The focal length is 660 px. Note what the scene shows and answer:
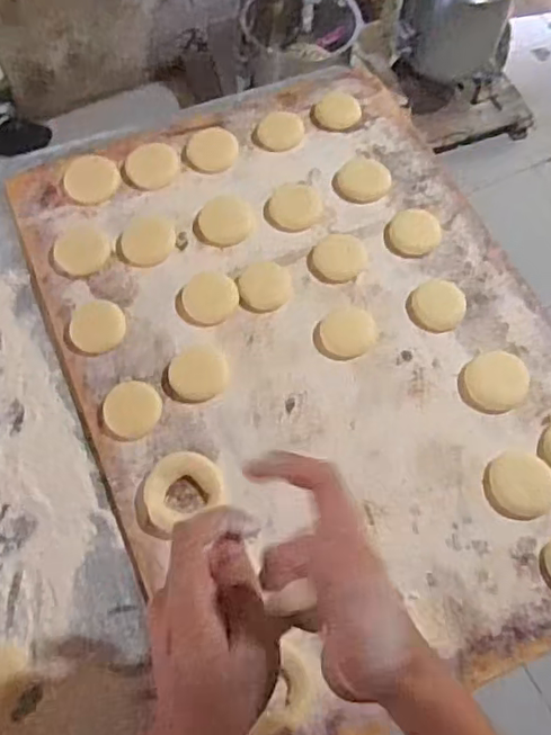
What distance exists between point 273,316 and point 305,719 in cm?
33.3

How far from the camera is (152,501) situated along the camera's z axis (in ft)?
1.752

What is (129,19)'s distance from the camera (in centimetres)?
178.3

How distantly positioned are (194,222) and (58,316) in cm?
16.0

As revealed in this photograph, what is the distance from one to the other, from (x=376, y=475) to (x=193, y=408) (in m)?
0.169

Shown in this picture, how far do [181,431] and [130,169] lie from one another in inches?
11.50

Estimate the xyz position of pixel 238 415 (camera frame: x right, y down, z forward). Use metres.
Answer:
(-0.032, 0.043, 0.570)

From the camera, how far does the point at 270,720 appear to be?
46.4 cm

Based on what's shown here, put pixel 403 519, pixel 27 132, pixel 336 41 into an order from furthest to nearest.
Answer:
1. pixel 27 132
2. pixel 336 41
3. pixel 403 519

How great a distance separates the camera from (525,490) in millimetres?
540

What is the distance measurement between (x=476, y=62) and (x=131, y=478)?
5.119 ft

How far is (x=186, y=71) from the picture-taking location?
1939 millimetres

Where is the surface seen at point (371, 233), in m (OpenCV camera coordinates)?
(0.094, -0.131, 0.647)

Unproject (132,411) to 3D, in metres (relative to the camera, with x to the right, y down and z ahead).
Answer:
(-0.124, 0.039, 0.569)

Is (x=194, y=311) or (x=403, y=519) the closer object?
(x=403, y=519)

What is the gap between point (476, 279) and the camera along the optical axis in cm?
62.5

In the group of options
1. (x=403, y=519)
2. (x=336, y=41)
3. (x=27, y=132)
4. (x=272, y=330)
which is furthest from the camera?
(x=27, y=132)

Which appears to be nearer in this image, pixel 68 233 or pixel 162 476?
pixel 162 476

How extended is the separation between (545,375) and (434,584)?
217mm

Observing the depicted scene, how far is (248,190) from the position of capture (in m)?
0.667

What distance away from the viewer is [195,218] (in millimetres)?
652

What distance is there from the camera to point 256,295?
0.614 m

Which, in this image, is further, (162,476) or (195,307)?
(195,307)
